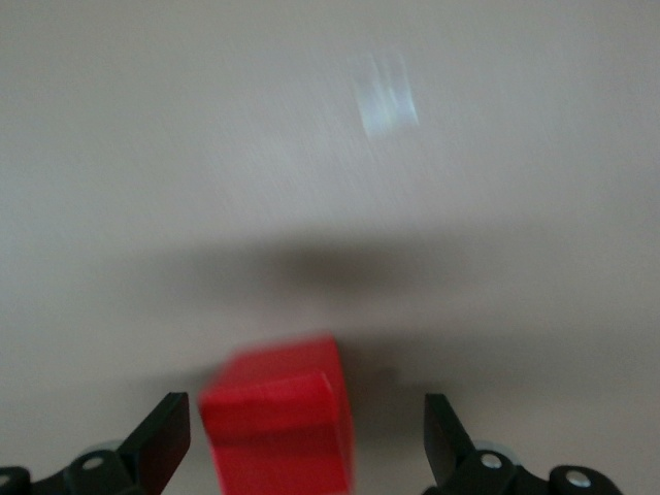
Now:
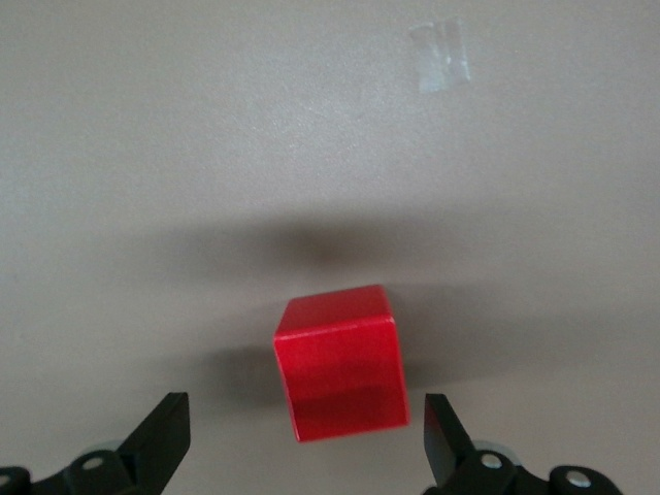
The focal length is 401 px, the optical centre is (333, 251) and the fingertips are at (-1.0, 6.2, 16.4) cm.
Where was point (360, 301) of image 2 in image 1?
[303, 354]
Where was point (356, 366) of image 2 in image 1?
[289, 427]
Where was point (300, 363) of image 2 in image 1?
[228, 422]
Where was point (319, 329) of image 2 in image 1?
[249, 386]
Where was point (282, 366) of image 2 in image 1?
[207, 425]
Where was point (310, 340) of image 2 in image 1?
[239, 398]
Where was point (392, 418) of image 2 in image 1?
[328, 484]
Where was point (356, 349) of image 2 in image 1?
[289, 408]
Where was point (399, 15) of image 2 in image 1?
[336, 45]
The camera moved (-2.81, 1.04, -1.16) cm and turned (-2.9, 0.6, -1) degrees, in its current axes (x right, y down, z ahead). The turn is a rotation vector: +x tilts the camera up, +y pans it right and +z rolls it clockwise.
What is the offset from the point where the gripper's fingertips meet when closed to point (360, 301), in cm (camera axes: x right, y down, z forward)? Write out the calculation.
In image 1: (303, 354)
Lens distortion: small
Corrected for the turn = (303, 354) rotated by (2.9, -0.6, 1) degrees = (298, 332)
Shift in x = 298 - 360 = -62 px
Pixels from centre = 298 - 333 = -35 px
Depth = (focal length * move right - pixels from centre * move ahead) / shift = (401 * (-2.81) - (-35) * (-1.16)) / (-62) = (-1126.81 - 40.6) / (-62) = -1167.41 / (-62) = 18.8 cm
Right of the camera = (x - centre x) * depth / focal length = (360 - 333) * 18.8 / 401 = 1.3 cm
Down from the camera = (y - centre y) * depth / focal length = (301 - 251) * 18.8 / 401 = 2.3 cm
Offset = (right, down, depth) - fingertips = (1.3, 2.3, 18.8) - (-1.0, 6.2, 16.4) = (2.3, -3.9, 2.4) cm
Between the fingers? no
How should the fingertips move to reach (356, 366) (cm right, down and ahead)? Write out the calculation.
In image 1: (289, 427)
Lens distortion: small
Corrected for the turn = (289, 427) rotated by (2.9, -0.6, 1) degrees = (283, 403)
Shift in x = 283 - 356 = -73 px
Pixels from centre = 283 - 333 = -50 px
Depth = (focal length * move right - pixels from centre * move ahead) / shift = (401 * (-2.81) - (-50) * (-1.16)) / (-73) = (-1126.81 - 58) / (-73) = -1184.81 / (-73) = 16.2 cm
Right of the camera = (x - centre x) * depth / focal length = (356 - 333) * 16.2 / 401 = 0.9 cm
Down from the camera = (y - centre y) * depth / focal length = (366 - 251) * 16.2 / 401 = 4.6 cm
Offset = (right, down, depth) - fingertips = (0.9, 4.6, 16.2) - (-1.0, 6.2, 16.4) = (1.9, -1.6, -0.2) cm
Between the fingers? maybe
